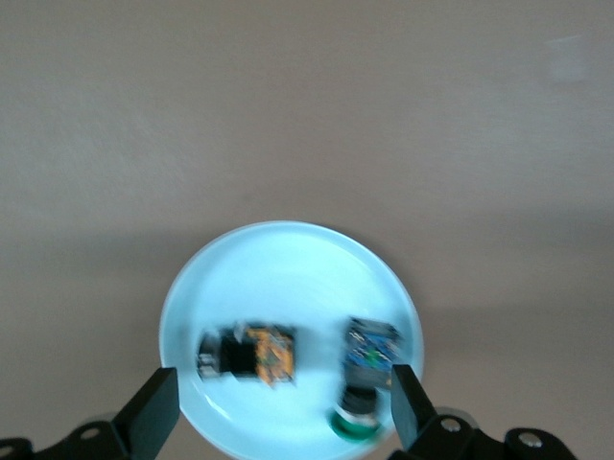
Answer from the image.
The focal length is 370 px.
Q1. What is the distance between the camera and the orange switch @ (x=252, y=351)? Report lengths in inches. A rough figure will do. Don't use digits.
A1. ten inches

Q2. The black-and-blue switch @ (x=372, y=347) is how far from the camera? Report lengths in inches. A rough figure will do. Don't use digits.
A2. ten inches

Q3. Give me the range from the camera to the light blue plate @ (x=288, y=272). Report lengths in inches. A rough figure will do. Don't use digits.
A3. eleven inches

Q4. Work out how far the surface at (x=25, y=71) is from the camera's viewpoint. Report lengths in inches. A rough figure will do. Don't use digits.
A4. eleven inches

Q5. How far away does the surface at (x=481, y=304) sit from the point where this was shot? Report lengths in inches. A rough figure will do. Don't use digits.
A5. eleven inches

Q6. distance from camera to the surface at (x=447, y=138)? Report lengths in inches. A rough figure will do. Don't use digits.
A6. ten inches

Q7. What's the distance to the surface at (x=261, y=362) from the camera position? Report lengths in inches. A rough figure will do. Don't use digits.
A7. ten inches

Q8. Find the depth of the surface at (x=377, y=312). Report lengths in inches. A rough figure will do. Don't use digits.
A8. eleven inches

